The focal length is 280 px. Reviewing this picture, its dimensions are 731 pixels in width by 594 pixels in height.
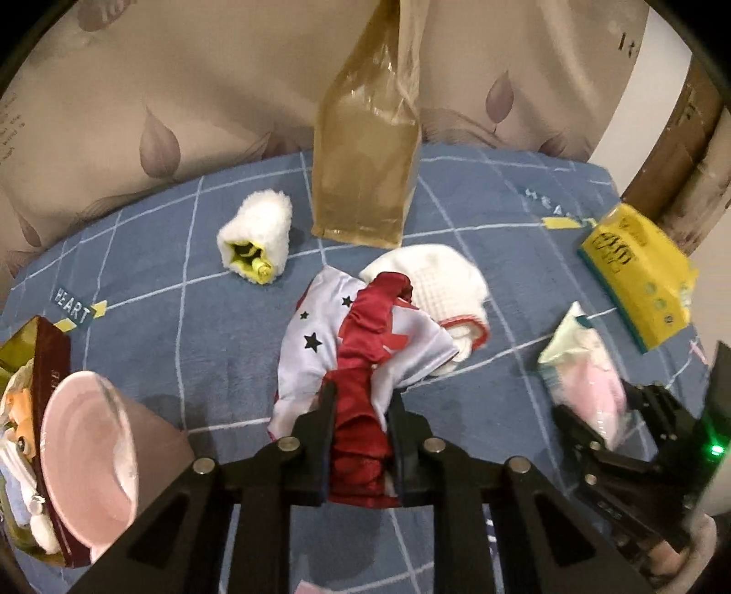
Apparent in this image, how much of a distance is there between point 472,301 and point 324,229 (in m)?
0.14

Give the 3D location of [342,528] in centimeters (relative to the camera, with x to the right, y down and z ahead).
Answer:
(-1.1, 12.8, 13.3)

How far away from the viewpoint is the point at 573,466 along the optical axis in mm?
147

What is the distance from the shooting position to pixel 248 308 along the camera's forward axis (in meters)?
0.20

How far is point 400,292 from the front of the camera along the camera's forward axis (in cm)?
13.1

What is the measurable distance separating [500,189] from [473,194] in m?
0.05

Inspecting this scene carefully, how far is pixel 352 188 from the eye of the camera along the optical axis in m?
0.19

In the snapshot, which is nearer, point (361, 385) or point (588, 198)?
point (361, 385)

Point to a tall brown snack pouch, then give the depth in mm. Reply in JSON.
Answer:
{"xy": [366, 183], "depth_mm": 180}

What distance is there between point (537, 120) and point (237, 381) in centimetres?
52.8

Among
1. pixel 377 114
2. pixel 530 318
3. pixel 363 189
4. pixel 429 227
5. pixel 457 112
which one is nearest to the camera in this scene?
pixel 377 114

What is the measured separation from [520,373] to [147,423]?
9.65 inches

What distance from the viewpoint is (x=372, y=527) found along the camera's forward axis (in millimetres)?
134

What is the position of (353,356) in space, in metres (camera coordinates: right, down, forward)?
(-0.003, 0.017, 0.115)

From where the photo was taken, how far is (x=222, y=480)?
62mm

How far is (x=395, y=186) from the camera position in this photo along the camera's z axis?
176 millimetres

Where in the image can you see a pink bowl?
(87, 457)

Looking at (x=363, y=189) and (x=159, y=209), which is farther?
(x=159, y=209)

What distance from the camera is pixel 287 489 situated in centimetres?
6.1
